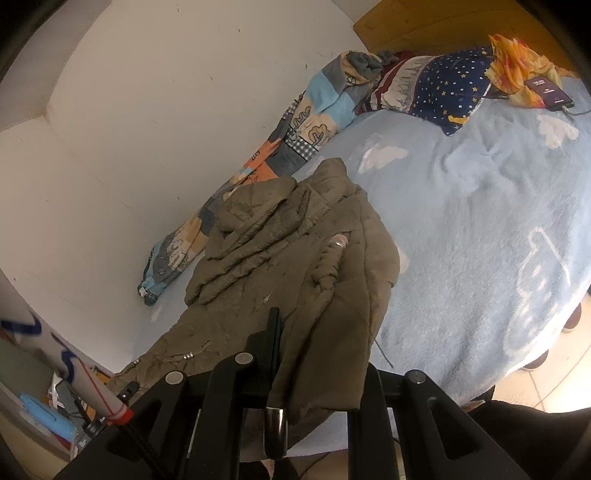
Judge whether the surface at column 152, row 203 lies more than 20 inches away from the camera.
Yes
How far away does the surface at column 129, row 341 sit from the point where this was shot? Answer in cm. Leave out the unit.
92.6
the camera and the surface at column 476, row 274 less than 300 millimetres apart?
Yes
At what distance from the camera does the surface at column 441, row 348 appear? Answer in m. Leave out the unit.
0.167
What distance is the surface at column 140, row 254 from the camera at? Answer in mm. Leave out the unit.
1319
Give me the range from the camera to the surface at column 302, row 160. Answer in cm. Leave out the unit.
81.7
